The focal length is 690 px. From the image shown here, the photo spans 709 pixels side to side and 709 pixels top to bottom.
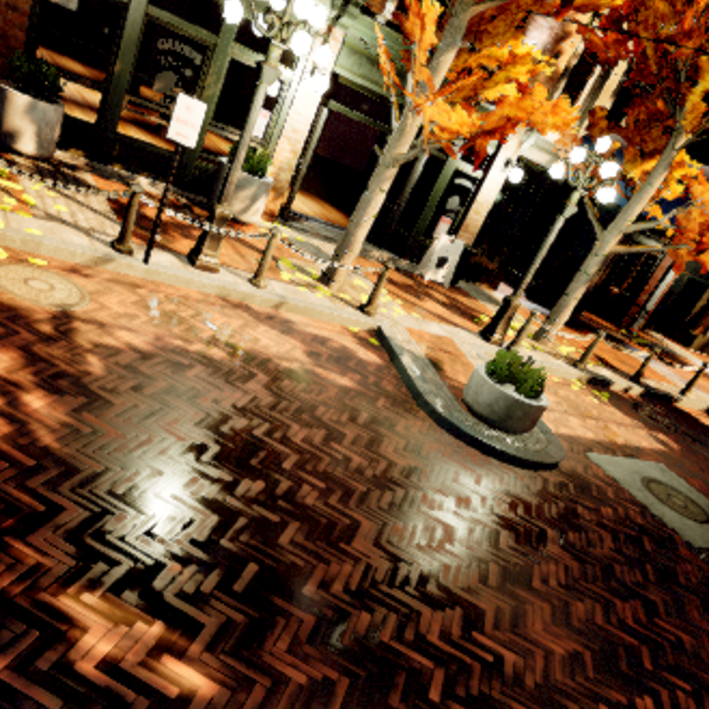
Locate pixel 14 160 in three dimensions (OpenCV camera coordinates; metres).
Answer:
(-5.10, -2.80, 10.52)

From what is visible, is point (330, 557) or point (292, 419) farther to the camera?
point (292, 419)

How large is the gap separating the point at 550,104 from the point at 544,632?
8.00 m

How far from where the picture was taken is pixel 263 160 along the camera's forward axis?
41.9 feet

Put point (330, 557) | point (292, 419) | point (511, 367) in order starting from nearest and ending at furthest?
point (330, 557), point (292, 419), point (511, 367)

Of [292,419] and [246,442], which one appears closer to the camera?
[246,442]

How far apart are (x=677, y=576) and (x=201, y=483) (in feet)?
18.2

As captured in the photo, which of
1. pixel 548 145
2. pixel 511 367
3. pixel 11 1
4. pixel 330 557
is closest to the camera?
pixel 330 557

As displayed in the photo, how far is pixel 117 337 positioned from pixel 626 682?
5618mm

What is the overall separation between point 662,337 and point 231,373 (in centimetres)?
2102

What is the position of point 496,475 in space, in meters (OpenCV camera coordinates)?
(1.63, 1.45, 8.01)

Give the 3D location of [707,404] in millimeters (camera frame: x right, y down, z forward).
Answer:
(8296, 1339, 17056)

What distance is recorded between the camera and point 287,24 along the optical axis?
872 cm

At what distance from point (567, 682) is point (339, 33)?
11660mm

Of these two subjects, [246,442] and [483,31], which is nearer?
[246,442]

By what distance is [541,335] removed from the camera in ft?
49.0

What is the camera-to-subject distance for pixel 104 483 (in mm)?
4739

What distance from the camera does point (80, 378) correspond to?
5.94 meters

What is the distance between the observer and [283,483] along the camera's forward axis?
5797 mm

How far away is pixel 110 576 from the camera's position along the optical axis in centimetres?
395

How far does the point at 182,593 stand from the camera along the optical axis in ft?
13.4

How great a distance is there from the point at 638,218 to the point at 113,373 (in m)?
17.0

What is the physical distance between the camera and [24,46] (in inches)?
436
